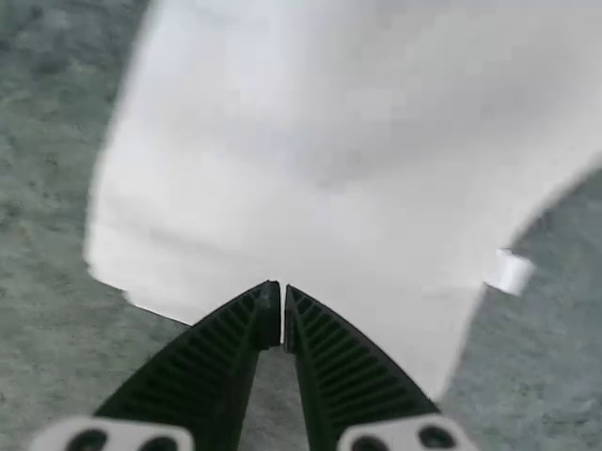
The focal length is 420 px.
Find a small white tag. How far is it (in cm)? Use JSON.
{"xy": [508, 271], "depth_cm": 18.5}
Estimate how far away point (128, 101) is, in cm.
15.7
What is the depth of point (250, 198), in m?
0.173
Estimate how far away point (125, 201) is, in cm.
17.5
